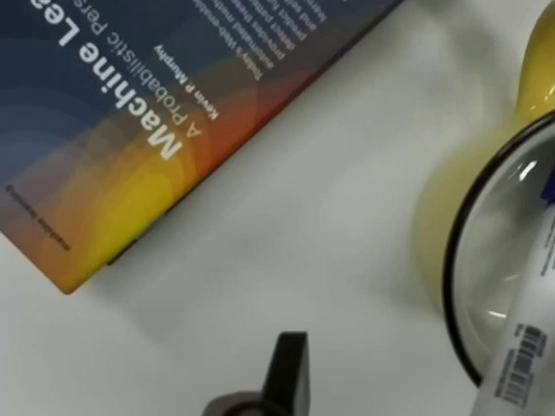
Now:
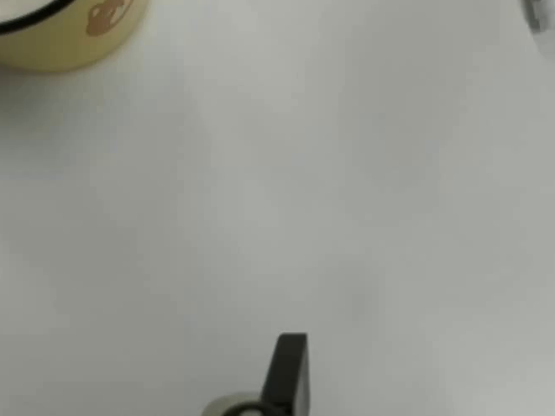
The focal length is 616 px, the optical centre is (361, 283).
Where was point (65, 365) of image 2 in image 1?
out of view
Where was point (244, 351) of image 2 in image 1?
out of view
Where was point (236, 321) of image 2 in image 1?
out of view
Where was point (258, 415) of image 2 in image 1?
on the gripper
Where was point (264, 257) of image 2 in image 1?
out of view
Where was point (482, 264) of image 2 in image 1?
out of view
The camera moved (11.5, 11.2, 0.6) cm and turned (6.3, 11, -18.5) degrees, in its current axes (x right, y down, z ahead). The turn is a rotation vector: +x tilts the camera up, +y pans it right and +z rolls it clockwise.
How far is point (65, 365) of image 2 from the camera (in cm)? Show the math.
Same point in image 1: out of view, so can't triangulate
Depth ≈ 26.8 cm
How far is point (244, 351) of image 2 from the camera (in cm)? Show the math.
Same point in image 1: out of view, so can't triangulate
Depth ≈ 28.1 cm
